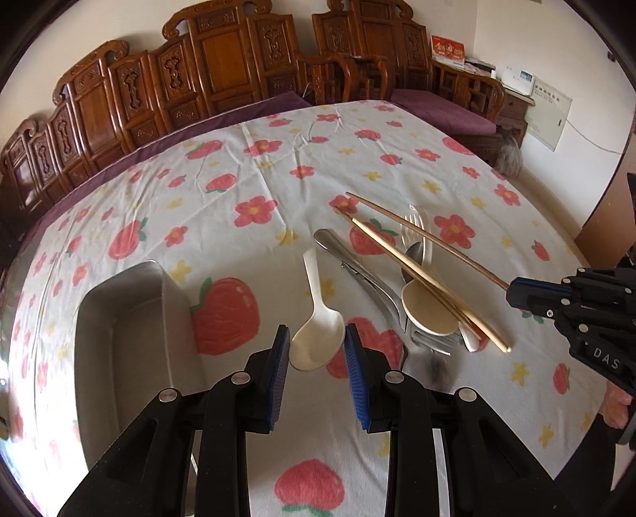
Length of the straight line joining pixel (411, 83) and pixel (486, 220)? (Unit: cm) Return JSON.

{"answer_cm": 130.3}

Length of the straight line joining pixel (243, 150) and pixel (257, 205)? (Unit: cm) Return JSON.

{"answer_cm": 17.7}

Length of the straight line joining pixel (144, 176) and pixel (470, 249)? (Unit: cm) Return JSON.

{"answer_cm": 58.5}

Which is farther away in this picture, pixel (257, 205) or pixel (306, 82)? Return JSON.

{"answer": "pixel (306, 82)"}

What's the depth of pixel (144, 176) in this frame? (Unit: cm) Return JSON.

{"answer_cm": 39.1}

Pick the nearer of pixel (470, 249) and pixel (411, 83). Return JSON.

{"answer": "pixel (470, 249)"}

